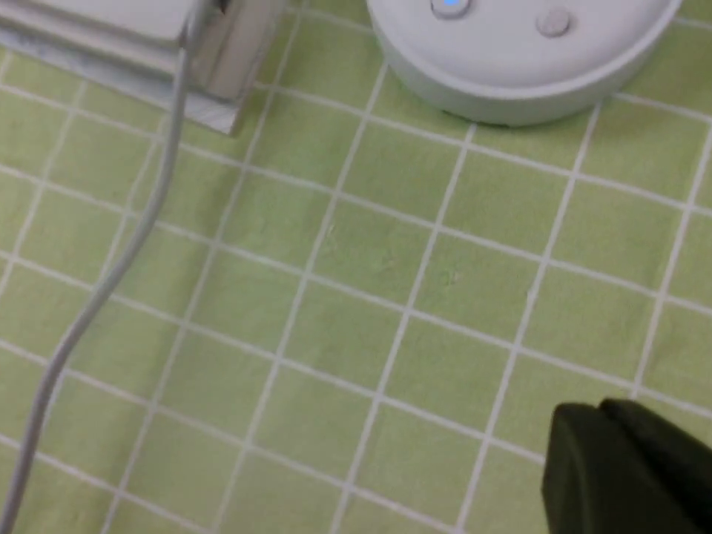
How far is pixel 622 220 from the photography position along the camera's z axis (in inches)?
11.21

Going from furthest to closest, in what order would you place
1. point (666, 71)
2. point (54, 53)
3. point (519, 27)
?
point (54, 53) → point (666, 71) → point (519, 27)

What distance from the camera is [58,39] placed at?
1.042 ft

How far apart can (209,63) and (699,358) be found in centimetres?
24.2

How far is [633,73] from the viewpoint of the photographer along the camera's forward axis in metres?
0.290

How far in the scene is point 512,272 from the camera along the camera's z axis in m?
0.287

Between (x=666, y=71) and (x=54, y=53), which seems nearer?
(x=666, y=71)

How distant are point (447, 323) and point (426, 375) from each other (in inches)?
0.94

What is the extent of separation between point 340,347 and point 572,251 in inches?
4.19

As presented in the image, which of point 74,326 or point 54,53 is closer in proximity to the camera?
point 74,326

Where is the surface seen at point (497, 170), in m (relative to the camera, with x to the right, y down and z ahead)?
(0.062, -0.042, 0.296)

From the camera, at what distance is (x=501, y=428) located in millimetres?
276

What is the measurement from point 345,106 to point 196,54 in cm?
7.0

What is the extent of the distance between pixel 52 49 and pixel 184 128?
0.082 m

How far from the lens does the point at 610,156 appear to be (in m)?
0.290

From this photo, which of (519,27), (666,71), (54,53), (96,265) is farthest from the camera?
(54,53)

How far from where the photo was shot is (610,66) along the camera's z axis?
10.62 inches

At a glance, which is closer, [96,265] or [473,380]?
[473,380]

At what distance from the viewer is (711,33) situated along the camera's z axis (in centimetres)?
29.4

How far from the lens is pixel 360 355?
0.951 ft

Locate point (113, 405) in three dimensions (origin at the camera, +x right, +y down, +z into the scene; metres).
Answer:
(-0.109, 0.062, 0.302)

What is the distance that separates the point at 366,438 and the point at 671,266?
145 millimetres

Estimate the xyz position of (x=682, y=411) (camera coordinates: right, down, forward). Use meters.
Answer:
(0.129, 0.058, 0.268)
